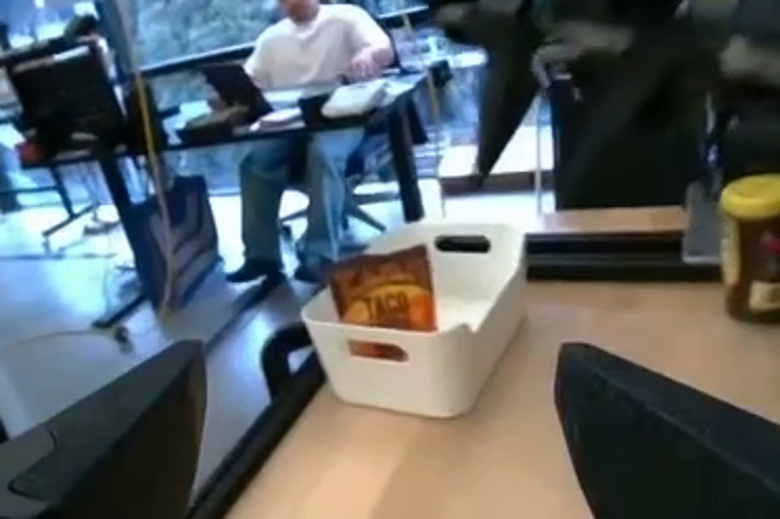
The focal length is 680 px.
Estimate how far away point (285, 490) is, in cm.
48.6
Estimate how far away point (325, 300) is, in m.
0.568
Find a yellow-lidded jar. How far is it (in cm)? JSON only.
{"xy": [762, 197], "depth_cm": 49.0}
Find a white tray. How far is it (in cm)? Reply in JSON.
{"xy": [431, 384], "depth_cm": 50.4}
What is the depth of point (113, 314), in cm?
303.6
